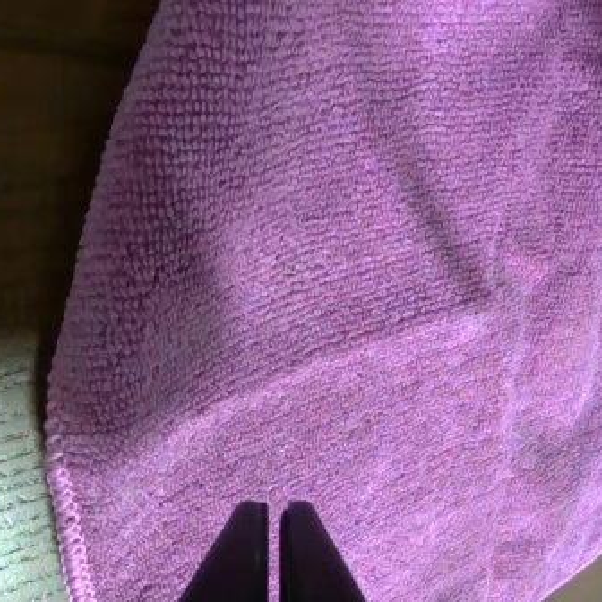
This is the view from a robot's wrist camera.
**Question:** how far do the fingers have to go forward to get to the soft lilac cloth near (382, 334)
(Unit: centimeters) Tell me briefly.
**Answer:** Something like 5.8 centimetres.

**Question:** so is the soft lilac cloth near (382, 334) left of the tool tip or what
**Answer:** Nope

